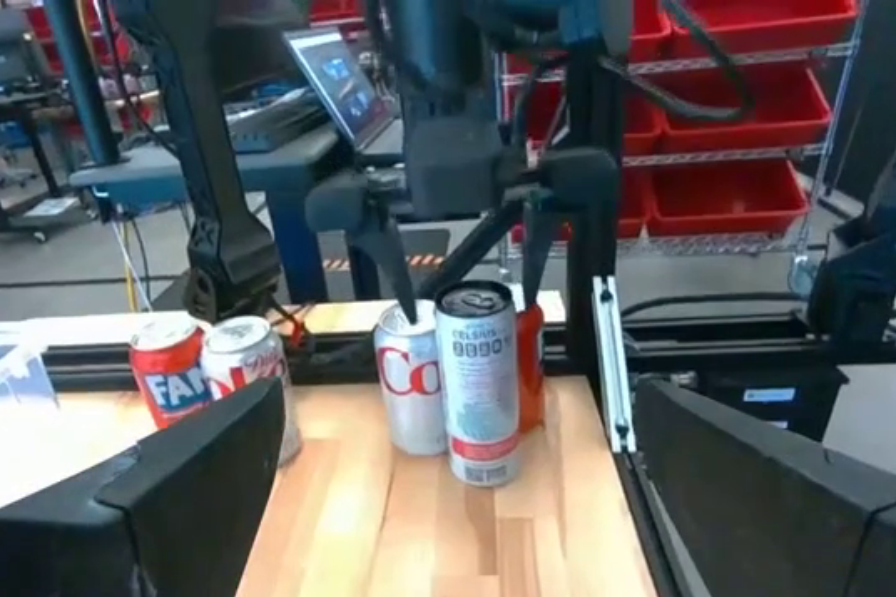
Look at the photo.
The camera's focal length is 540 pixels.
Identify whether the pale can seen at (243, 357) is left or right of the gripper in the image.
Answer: Left
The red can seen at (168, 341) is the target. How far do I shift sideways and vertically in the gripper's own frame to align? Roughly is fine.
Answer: Left by 21 cm, down by 12 cm
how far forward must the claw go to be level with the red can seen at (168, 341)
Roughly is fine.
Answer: 30 cm
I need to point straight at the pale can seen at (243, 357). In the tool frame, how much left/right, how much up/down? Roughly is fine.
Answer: Left by 14 cm, down by 12 cm
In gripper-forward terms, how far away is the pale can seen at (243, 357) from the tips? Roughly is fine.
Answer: 28 cm
